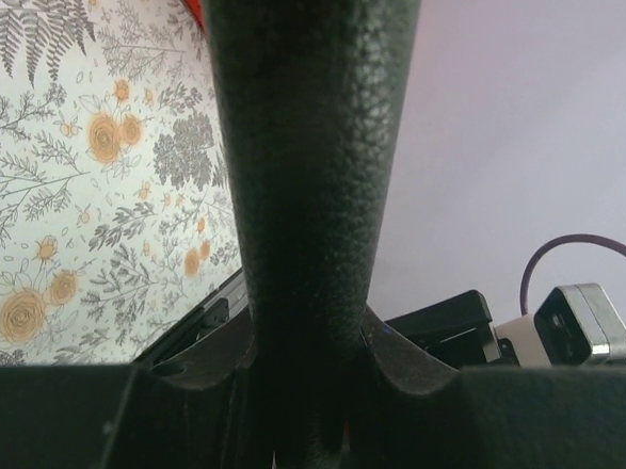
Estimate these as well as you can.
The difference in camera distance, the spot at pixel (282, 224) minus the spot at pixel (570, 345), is -158 millimetres.
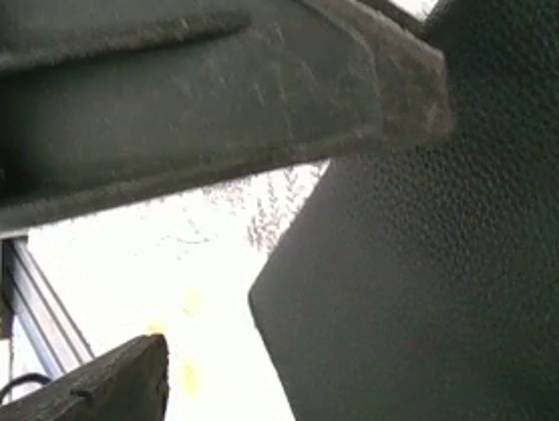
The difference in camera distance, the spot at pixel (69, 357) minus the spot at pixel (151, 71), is 441 millimetres.
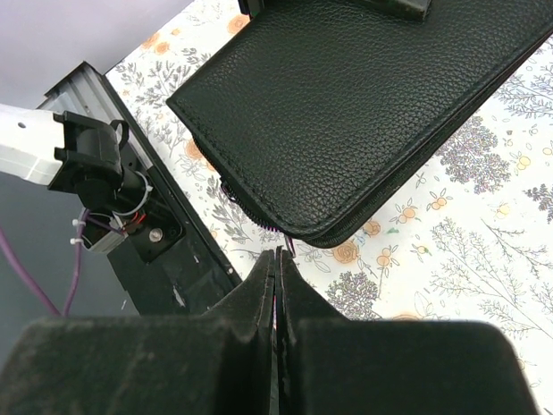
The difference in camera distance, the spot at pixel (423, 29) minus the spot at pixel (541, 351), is -157 millimetres.
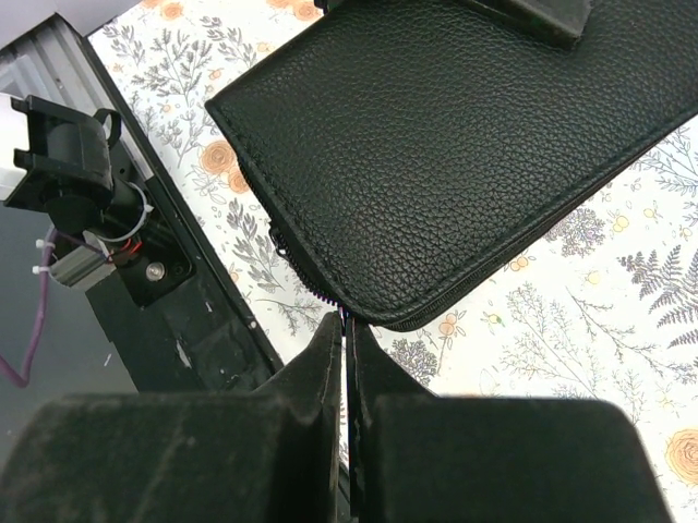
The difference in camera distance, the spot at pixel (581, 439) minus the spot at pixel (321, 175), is -102 millimetres.
